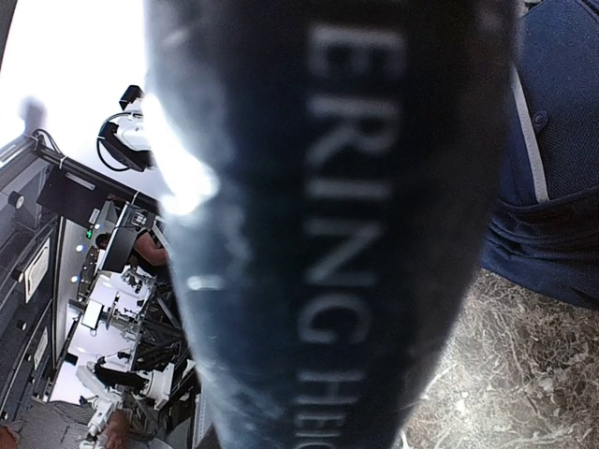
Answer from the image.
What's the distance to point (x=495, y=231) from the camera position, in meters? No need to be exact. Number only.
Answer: 0.22
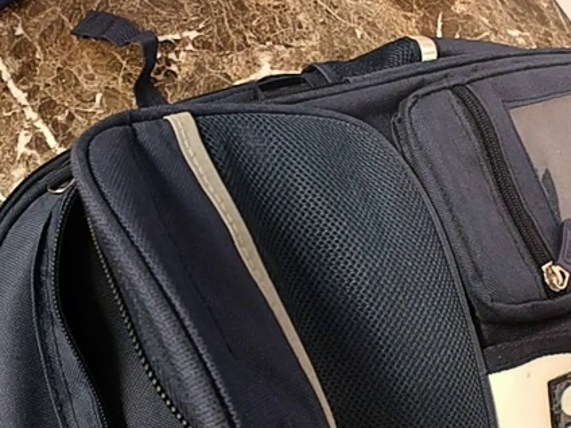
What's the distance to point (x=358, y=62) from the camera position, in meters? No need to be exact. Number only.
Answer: 0.27
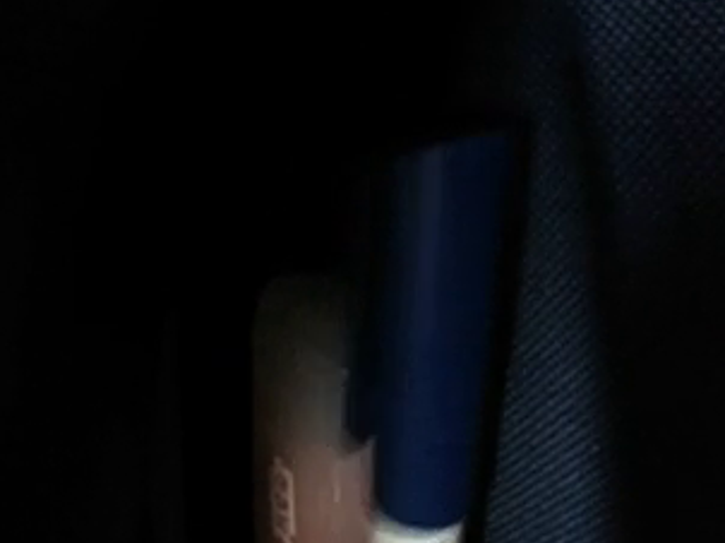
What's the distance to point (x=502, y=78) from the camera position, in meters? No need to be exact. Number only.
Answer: 0.08
